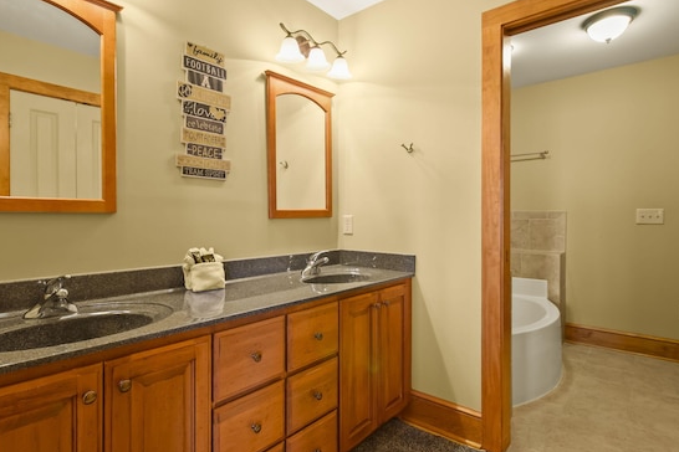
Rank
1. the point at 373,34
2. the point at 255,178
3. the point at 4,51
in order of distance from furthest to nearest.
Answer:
1. the point at 373,34
2. the point at 255,178
3. the point at 4,51

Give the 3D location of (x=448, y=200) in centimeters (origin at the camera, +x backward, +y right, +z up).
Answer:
(-200, 60, 14)

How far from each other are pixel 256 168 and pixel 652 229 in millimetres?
3347

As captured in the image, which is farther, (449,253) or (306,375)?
(449,253)

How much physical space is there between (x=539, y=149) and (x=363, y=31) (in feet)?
7.52

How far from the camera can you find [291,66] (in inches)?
83.4

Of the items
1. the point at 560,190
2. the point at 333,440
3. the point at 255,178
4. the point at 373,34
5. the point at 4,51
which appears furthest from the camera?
the point at 560,190

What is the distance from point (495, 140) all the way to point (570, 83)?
2.36 metres

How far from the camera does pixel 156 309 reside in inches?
49.8

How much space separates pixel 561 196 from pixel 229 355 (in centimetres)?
351

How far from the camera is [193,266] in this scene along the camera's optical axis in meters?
1.55

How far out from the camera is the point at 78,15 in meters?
1.30

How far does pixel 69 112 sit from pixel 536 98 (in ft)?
12.7

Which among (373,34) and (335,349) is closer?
(335,349)

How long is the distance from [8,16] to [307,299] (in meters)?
1.44

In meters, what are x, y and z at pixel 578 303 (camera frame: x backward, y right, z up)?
(-3.48, 2.26, -0.74)

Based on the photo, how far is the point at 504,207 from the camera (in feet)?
5.96

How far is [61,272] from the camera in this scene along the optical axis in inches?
50.2

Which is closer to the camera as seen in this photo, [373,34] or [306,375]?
[306,375]

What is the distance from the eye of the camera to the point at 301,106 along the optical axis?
2180 mm

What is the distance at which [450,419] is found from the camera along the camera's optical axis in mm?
1971

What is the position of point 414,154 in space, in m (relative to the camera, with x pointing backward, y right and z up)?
(-2.12, 0.44, 0.42)

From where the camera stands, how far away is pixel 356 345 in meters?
1.70
